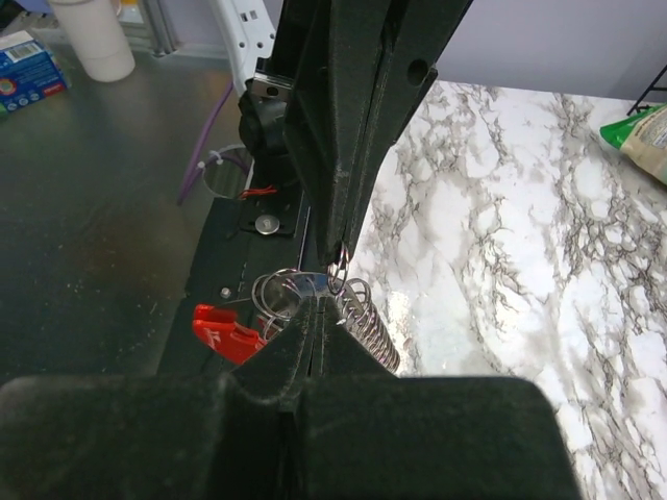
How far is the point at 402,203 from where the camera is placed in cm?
54.3

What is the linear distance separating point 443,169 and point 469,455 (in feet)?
1.913

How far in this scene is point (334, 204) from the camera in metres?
0.160

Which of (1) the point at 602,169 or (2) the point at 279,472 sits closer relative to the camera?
(2) the point at 279,472

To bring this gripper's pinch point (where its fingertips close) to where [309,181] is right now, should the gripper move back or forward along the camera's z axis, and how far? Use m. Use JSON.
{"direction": "forward", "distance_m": 0.038}

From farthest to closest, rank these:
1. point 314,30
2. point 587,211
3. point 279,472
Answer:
1. point 587,211
2. point 314,30
3. point 279,472

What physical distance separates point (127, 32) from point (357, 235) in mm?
777

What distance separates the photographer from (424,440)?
1.22 inches

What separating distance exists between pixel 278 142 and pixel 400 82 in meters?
0.312

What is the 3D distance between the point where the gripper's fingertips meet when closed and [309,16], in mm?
117

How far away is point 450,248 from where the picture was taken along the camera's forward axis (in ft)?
1.670

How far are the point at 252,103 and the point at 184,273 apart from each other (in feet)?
0.677

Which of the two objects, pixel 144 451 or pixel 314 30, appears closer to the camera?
pixel 144 451

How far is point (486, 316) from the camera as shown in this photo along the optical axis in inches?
18.17

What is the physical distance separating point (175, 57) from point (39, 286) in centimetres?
44.6

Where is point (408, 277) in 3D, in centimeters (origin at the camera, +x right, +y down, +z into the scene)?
(8.5, 3.0, 48.5)

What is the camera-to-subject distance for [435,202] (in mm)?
546

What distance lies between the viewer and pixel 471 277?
19.20 inches

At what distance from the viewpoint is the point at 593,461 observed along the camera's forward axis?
38.4 cm

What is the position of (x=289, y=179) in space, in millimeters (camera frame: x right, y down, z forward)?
(-61, -93, 528)

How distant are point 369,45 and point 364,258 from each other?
0.361 metres

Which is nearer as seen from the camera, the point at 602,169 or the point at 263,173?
the point at 263,173

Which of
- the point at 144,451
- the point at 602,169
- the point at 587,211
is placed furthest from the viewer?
the point at 602,169

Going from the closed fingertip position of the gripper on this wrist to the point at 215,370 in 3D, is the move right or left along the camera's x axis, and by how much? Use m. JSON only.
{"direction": "left", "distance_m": 0.117}

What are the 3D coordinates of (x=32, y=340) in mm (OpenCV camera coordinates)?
(-320, 93, 426)

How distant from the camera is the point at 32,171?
55.0 cm

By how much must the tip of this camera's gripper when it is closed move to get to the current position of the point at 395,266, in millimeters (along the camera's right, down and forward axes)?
(77, -3, 343)
